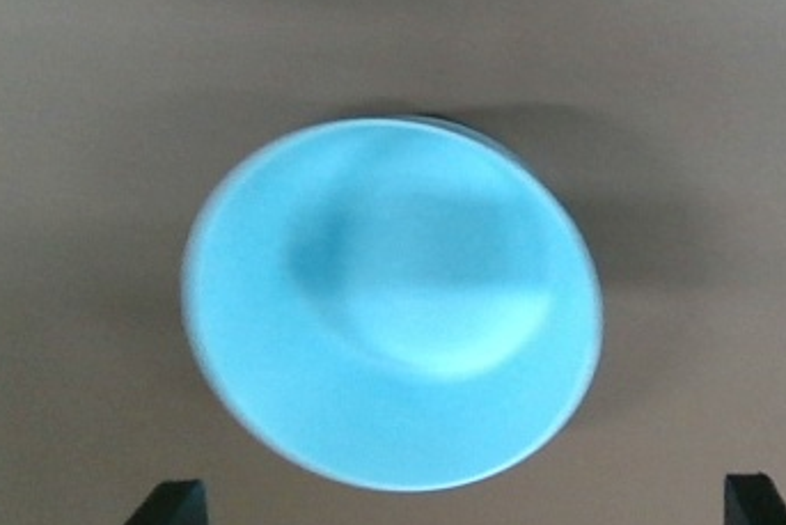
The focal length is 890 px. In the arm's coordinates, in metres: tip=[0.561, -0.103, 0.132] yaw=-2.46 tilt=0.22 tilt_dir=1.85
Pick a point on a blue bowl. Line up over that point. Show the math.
Blue bowl: pixel (395, 296)
Spot straight below the gripper: (524, 224)
Error right in the image ≈ -0.046 m
Error up in the image ≈ -0.030 m
Image right, in the arm's axes = (cos(yaw), sin(yaw)) = (cos(-2.46), sin(-2.46)) = (-0.777, -0.630)
Image up, in the arm's axes = (-sin(yaw), cos(yaw)) = (0.630, -0.777)
Move = error right * image right + error up * image up = -0.046 * (-0.777, -0.630) + (-0.030) * (0.630, -0.777) = (0.017, 0.052) m
Target = tip + move = (0.561, -0.103) + (0.017, 0.052) = (0.578, -0.051) m
Length of the move = sqrt(0.017^2 + 0.052^2) = 0.055 m
Lined up to begin with (within 0.02 m)? 0.055 >= 0.02, so no
